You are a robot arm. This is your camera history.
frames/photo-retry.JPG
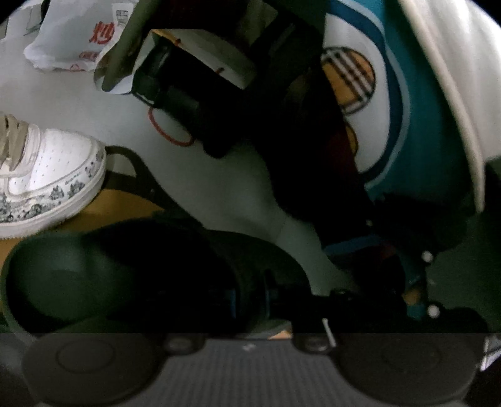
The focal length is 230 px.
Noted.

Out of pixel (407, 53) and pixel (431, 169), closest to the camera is pixel (407, 53).
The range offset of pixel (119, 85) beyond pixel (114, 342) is 237 mm.
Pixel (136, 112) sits 300 mm from the camera.
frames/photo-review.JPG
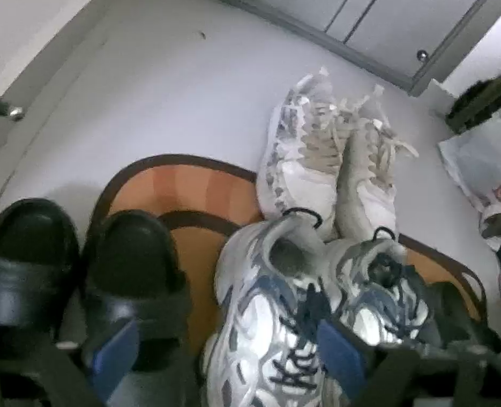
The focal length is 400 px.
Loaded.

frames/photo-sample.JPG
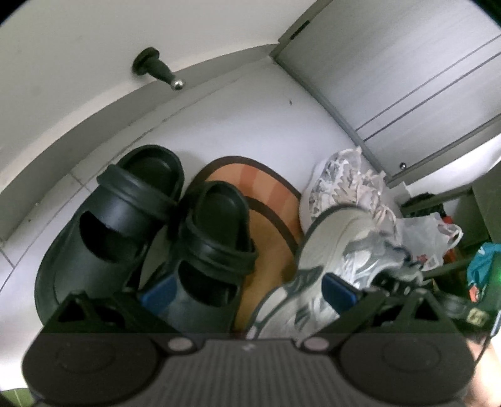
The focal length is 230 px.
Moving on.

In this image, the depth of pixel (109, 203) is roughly 170 mm.
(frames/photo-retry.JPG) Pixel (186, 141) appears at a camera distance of 335 mm.
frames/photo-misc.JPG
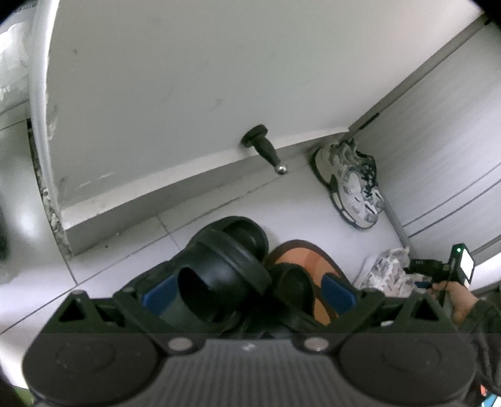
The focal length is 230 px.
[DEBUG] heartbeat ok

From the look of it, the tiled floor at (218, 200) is 379 mm from the camera.
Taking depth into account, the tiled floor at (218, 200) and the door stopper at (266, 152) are 120 mm apart.
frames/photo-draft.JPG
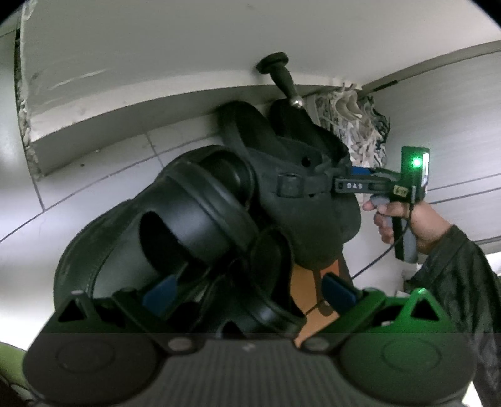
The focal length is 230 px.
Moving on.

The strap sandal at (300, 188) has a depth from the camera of 289 mm.
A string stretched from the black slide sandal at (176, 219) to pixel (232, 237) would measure 45 mm.
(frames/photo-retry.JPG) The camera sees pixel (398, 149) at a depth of 134 mm.
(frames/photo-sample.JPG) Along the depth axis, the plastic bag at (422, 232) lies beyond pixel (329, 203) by 228 mm.
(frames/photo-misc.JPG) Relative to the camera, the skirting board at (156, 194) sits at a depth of 243 mm.
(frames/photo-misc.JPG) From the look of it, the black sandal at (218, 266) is 210 mm from the camera.
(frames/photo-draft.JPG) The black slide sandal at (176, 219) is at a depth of 167 mm.
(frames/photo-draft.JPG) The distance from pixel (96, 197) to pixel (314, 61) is 352 mm.
